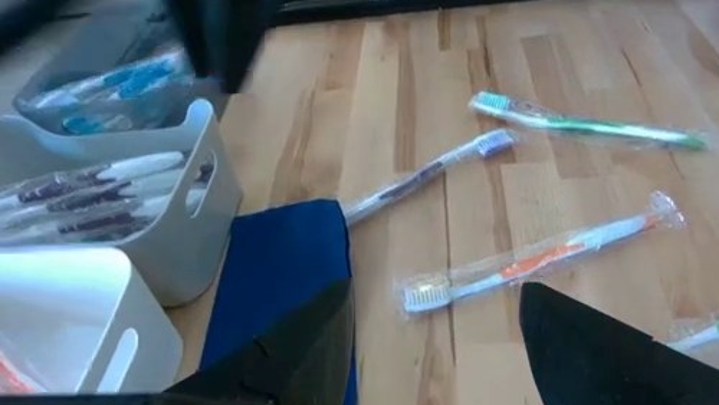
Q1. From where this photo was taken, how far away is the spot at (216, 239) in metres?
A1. approx. 0.343 m

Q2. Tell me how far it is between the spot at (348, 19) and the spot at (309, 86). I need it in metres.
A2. approx. 0.142 m

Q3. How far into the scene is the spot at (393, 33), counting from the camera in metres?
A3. approx. 0.542 m

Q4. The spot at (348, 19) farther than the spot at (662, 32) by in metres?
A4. approx. 0.127 m

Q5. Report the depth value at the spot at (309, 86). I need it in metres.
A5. approx. 0.496 m

